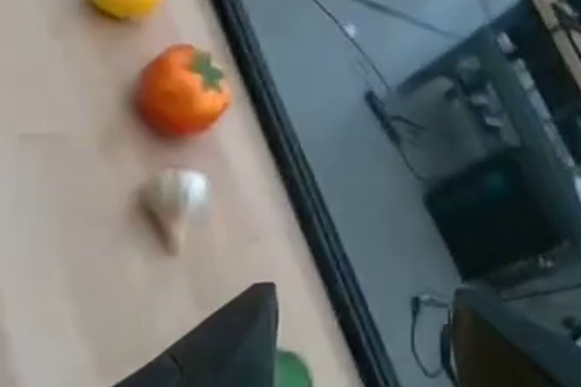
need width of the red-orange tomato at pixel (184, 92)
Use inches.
3.0 in
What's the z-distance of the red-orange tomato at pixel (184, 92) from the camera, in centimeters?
45.9 cm
